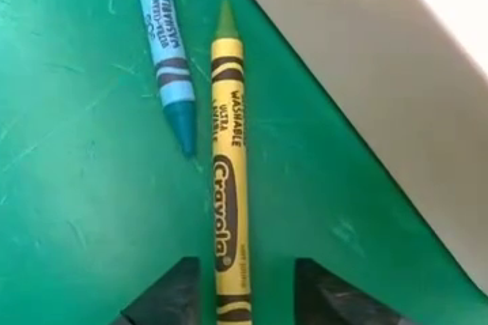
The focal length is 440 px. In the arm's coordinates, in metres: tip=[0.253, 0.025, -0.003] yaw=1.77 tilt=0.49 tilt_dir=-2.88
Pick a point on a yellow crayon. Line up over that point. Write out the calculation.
Yellow crayon: pixel (227, 182)
Going straight down, the gripper lands at: (256, 281)
Error right in the image ≈ -0.006 m
Error up in the image ≈ 0.024 m
Image right, in the arm's axes = (cos(yaw), sin(yaw)) = (cos(1.77), sin(1.77)) = (-0.198, 0.980)
Image up, in the arm's axes = (-sin(yaw), cos(yaw)) = (-0.980, -0.198)
Move = error right × image right + error up × image up = -0.006 × (-0.198, 0.980) + 0.024 × (-0.980, -0.198) = (-0.022, -0.011) m
New position = tip + move = (0.253, 0.025) + (-0.022, -0.011) = (0.231, 0.014) m
Length of the move = √((-0.022)² + (-0.011)²) = 0.025 m
Already lined up (within 0.02 m)? 0.025 ≥ 0.02, so no
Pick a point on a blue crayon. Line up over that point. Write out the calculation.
Blue crayon: pixel (165, 49)
Going straight down, the gripper lands at: (256, 281)
Error right in the image ≈ -0.023 m
Error up in the image ≈ 0.059 m
Image right, in the arm's axes = (cos(yaw), sin(yaw)) = (cos(1.77), sin(1.77)) = (-0.198, 0.980)
Image up, in the arm's axes = (-sin(yaw), cos(yaw)) = (-0.980, -0.198)
Move = error right × image right + error up × image up = -0.023 × (-0.198, 0.980) + 0.059 × (-0.980, -0.198) = (-0.053, -0.034) m
New position = tip + move = (0.253, 0.025) + (-0.053, -0.034) = (0.200, -0.009) m
Length of the move = √((-0.053)² + (-0.034)²) = 0.063 m
Already lined up (within 0.02 m)? 0.063 ≥ 0.02, so no
